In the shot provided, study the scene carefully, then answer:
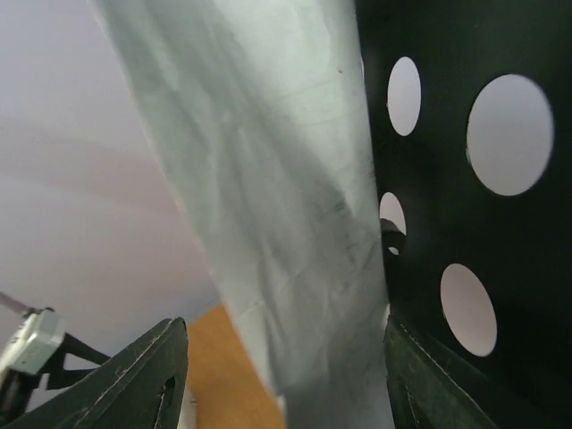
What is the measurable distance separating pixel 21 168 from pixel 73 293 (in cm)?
28.2

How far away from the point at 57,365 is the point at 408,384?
0.434 metres

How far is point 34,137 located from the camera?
629 mm

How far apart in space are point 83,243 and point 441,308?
79.4 cm

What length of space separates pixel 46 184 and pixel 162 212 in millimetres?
252

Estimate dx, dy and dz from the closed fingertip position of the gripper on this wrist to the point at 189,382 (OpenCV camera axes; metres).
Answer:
(-0.201, 0.332, 0.652)

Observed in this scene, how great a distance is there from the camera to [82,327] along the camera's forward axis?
2.559ft

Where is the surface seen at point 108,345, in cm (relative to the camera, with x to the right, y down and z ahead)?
(-41.9, 31.9, 83.4)

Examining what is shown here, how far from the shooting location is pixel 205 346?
83.6cm

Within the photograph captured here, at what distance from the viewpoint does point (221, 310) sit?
94.5cm

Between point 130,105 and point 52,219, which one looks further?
point 130,105

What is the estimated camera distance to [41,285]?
0.699 m

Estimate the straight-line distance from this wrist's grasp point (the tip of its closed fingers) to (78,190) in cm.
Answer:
74.1

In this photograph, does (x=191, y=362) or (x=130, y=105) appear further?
(x=191, y=362)

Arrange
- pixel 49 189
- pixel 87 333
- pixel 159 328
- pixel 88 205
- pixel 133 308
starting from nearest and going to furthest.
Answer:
1. pixel 159 328
2. pixel 49 189
3. pixel 88 205
4. pixel 87 333
5. pixel 133 308

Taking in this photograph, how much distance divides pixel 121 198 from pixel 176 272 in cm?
25.2

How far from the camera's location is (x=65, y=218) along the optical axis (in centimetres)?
70.0

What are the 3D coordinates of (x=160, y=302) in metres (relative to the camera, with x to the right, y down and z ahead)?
(-0.320, 0.235, 0.910)

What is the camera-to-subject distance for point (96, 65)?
67.0 centimetres

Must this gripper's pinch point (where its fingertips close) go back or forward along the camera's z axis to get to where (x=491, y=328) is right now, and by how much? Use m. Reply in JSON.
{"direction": "back", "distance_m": 0.017}

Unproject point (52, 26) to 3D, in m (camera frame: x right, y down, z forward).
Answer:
(-0.404, -0.324, 0.607)

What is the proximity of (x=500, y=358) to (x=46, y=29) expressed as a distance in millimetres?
780

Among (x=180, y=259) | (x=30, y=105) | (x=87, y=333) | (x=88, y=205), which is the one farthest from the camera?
(x=180, y=259)

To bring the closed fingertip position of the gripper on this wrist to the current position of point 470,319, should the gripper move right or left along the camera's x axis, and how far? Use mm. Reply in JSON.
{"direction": "right", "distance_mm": 45}

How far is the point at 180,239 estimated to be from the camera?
907 millimetres

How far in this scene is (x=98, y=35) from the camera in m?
0.660
